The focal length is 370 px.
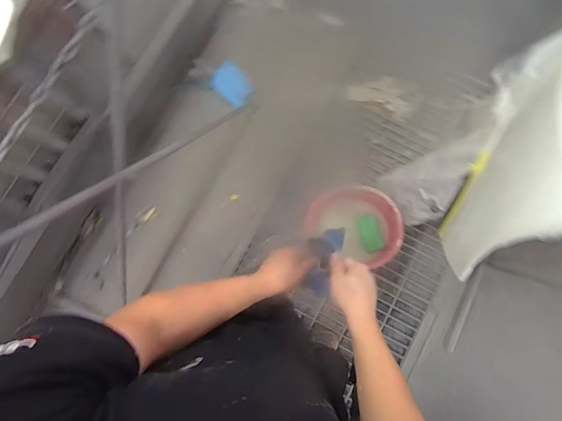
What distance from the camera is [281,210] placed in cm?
160.4

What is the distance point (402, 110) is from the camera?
1.671 meters

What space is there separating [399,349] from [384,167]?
2.464 ft

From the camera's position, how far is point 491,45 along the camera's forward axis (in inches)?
51.44

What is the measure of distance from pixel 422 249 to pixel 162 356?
1282mm

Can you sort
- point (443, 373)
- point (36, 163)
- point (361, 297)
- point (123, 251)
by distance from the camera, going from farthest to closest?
point (443, 373) > point (123, 251) > point (36, 163) > point (361, 297)

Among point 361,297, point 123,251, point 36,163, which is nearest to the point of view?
point 361,297

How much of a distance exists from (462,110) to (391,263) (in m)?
0.701

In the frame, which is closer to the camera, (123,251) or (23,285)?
(123,251)

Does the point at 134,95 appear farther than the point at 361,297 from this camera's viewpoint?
Yes

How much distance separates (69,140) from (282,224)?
84.5 cm

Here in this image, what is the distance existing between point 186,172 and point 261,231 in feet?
1.404

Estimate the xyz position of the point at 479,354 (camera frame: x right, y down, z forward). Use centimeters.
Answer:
(78.6, 56.9, 141.2)

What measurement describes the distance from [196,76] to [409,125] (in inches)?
39.97

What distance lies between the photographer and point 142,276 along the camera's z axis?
62.42 inches

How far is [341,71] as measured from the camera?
1687 millimetres

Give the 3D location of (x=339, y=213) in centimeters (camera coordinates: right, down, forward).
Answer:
(22.5, 1.2, 138.2)

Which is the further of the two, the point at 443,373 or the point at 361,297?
the point at 443,373

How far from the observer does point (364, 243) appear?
137.4 cm

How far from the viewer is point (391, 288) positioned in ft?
5.049

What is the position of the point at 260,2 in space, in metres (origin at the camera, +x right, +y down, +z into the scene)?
(-0.093, -0.957, 1.686)

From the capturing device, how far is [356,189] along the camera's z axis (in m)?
1.349

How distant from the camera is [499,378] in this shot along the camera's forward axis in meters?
1.397
